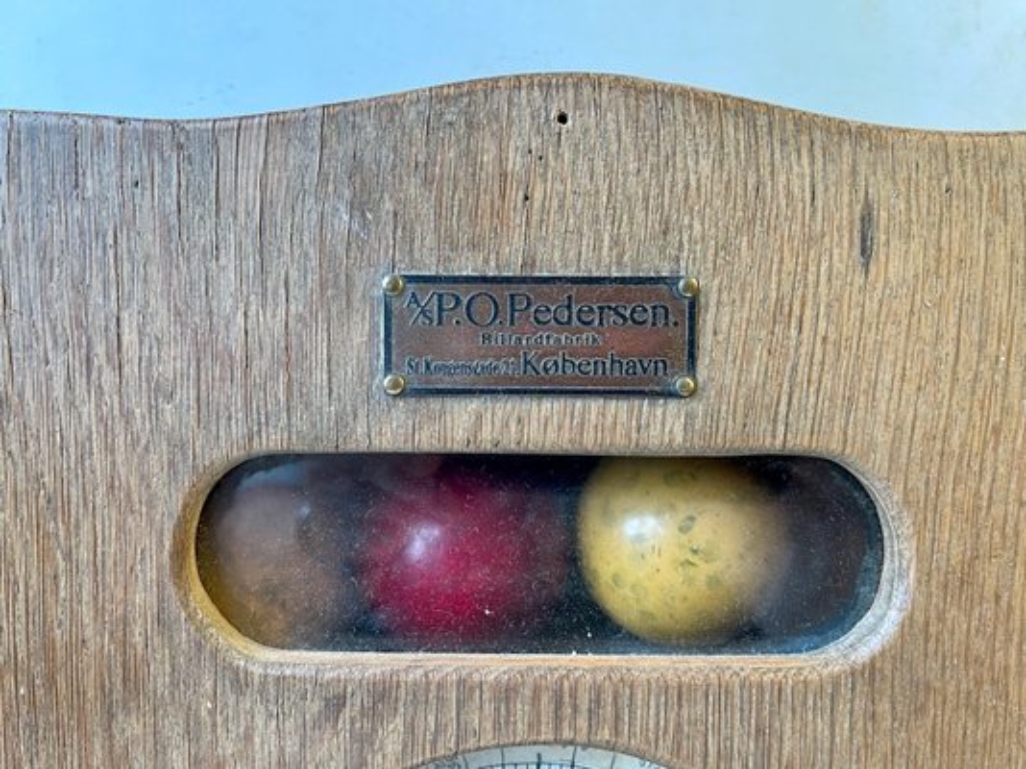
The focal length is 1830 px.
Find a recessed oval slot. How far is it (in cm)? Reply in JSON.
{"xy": [538, 552], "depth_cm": 53.0}
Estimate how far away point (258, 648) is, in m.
0.519
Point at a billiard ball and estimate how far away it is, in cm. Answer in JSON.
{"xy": [681, 546], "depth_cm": 51.6}
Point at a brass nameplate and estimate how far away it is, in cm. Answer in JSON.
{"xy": [540, 333], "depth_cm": 50.8}
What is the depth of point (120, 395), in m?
0.507
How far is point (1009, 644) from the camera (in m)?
0.510
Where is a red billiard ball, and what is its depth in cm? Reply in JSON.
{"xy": [464, 560], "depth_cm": 52.8}
